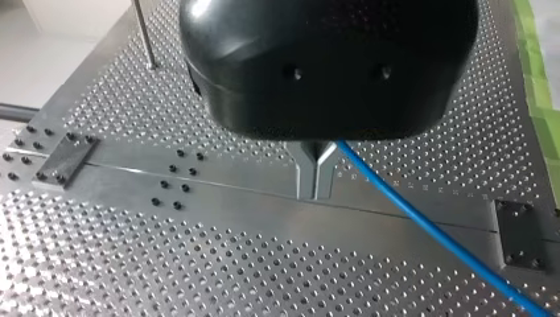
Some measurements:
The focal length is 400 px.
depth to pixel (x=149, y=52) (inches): 27.7
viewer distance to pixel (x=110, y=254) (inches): 19.2
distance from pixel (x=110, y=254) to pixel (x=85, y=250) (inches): 1.3
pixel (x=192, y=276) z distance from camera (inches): 18.6
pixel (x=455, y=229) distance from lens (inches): 20.4
